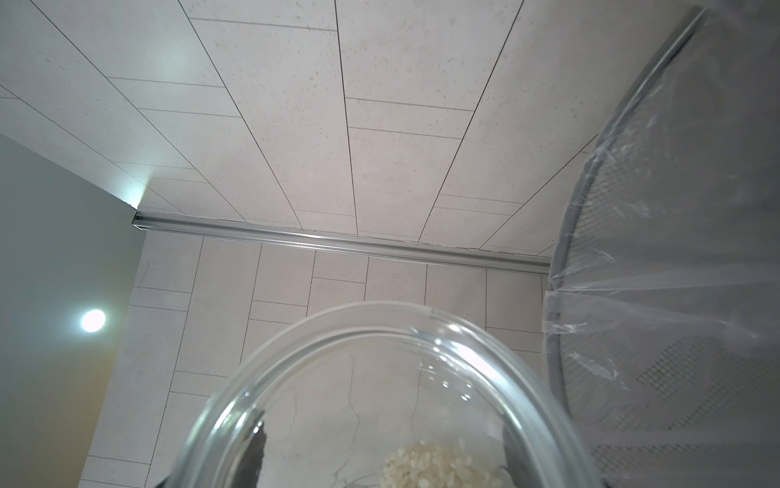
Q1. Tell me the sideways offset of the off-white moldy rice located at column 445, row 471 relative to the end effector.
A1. Right: 1.6 cm

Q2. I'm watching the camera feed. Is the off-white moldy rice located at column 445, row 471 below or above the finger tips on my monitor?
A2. Below

